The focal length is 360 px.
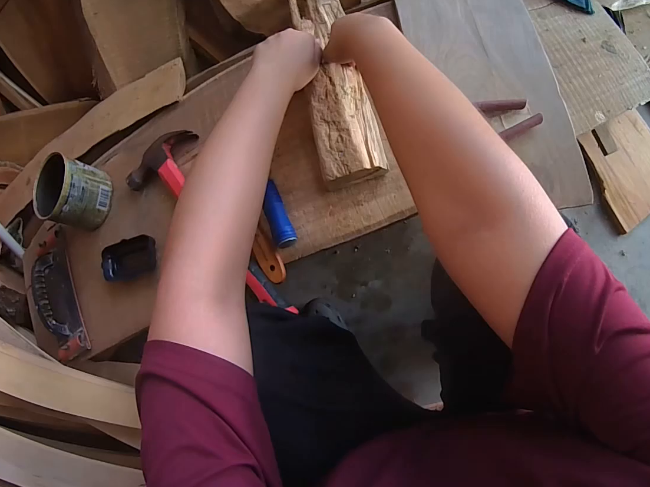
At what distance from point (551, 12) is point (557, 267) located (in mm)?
513

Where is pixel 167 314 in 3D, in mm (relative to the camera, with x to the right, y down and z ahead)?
(-113, 48, 235)

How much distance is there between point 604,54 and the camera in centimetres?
38.6

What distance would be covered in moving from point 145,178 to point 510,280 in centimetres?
51.0

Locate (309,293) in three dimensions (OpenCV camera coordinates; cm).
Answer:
(-3.4, 10.3, 75.3)

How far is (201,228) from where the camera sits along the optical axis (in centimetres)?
25.6

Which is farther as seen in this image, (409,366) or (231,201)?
(409,366)

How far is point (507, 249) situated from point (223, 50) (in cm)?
61.3

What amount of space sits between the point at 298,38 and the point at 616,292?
0.407m

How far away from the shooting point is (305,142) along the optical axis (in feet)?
1.520

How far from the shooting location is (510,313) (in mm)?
182

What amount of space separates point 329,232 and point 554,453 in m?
0.342

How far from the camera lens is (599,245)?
626 millimetres

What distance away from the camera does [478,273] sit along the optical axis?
19.7cm

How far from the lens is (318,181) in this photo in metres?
0.452

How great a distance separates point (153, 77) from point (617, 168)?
96.9cm

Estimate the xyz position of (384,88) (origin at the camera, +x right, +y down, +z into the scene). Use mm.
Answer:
(43, -124, 269)

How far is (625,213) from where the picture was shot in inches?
23.51

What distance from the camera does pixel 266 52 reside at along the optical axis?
14.02 inches
